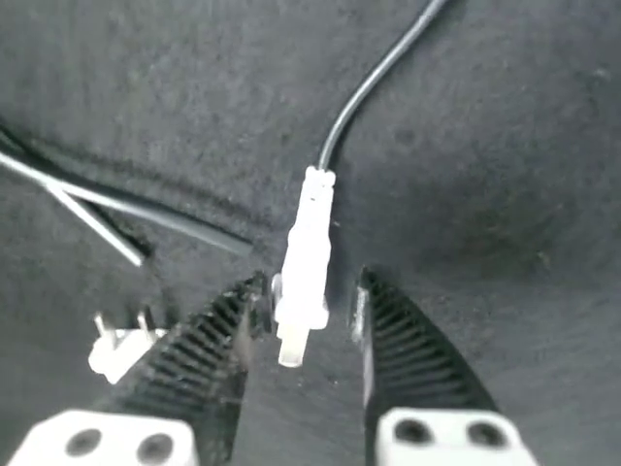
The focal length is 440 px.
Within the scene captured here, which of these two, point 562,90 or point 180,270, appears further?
point 180,270

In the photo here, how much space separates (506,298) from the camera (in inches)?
5.21

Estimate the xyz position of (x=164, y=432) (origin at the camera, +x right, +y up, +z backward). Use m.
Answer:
(-0.023, -0.034, -0.074)

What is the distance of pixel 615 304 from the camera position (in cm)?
13.2

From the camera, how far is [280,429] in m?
0.16

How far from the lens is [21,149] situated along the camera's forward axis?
0.12 meters

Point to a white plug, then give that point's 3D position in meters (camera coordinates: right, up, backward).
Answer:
[302,258], at (-0.001, -0.009, -0.117)

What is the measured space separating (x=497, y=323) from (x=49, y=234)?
5.37 inches

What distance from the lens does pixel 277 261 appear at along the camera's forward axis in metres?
0.13

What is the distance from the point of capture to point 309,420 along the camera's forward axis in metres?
0.16

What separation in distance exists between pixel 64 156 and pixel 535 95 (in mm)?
119

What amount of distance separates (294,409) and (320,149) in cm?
9.8

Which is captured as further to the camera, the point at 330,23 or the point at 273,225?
the point at 273,225

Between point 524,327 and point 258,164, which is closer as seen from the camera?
point 258,164

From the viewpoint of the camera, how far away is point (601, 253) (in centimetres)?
12.4

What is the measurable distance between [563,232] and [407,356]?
0.204 ft

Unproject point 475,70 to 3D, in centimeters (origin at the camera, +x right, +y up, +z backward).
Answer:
(4.0, 3.6, -10.2)

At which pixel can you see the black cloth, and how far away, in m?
(504,145), 0.110 m

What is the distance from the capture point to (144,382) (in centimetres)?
8.8
